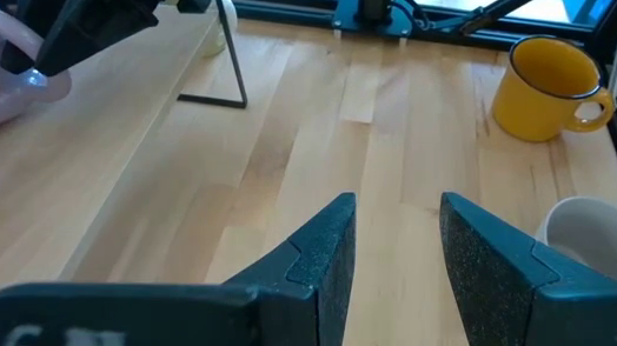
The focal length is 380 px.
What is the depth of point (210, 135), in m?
0.49
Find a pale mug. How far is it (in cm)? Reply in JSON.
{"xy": [586, 228], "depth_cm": 37.0}
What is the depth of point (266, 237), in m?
0.41
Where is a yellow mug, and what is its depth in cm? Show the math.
Pixel: (552, 77)
Edges: (504, 76), (612, 112)
Span in pixels = √((612 − 504)² + (112 − 76)²) = 114 px
True span ≈ 14.0 cm
Depth = focal length × true span / span in pixels = 380 × 14.0 / 114 = 46.7 cm
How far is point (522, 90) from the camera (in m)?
0.47
